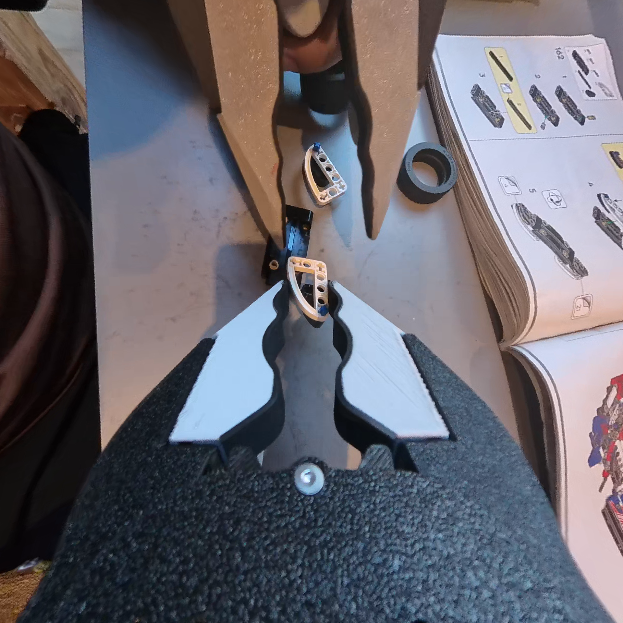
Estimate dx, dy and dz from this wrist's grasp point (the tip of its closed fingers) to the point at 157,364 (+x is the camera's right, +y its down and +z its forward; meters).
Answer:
(-0.094, 0.047, 0.007)

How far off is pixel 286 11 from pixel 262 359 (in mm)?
149

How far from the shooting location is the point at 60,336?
0.213 m

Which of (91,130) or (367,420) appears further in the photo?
(91,130)

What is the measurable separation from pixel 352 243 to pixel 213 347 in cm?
13.4

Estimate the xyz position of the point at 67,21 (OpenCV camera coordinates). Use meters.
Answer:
(-0.827, -0.981, 0.885)

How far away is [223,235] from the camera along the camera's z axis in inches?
6.96

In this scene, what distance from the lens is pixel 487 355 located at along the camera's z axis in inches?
7.62

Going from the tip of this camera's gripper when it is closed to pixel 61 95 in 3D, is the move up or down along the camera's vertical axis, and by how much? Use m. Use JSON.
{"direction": "up", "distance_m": 0.538}

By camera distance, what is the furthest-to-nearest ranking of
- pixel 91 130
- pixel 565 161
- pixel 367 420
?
pixel 565 161, pixel 91 130, pixel 367 420

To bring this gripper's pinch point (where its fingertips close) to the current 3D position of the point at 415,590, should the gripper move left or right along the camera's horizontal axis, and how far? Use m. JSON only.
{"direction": "right", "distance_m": 0.016}

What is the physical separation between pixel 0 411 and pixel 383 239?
293 mm

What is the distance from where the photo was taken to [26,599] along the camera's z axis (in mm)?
660

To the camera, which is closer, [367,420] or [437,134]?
[367,420]

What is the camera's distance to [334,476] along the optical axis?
52mm

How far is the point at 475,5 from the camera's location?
0.238m

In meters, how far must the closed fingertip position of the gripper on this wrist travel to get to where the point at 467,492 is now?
0.116

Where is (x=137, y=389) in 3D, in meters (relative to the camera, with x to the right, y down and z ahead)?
(-0.104, 0.047, 0.156)

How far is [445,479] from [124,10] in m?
0.327

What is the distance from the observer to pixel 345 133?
0.201m

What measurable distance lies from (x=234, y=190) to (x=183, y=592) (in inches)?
7.65

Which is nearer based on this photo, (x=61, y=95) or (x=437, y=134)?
(x=437, y=134)

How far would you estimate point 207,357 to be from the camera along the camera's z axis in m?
0.086

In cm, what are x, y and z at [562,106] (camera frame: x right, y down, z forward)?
(21.5, -17.5, 22.4)

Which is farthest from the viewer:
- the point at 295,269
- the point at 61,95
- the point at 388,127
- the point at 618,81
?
the point at 61,95

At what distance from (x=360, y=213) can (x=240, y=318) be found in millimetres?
134

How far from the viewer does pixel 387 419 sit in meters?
0.067
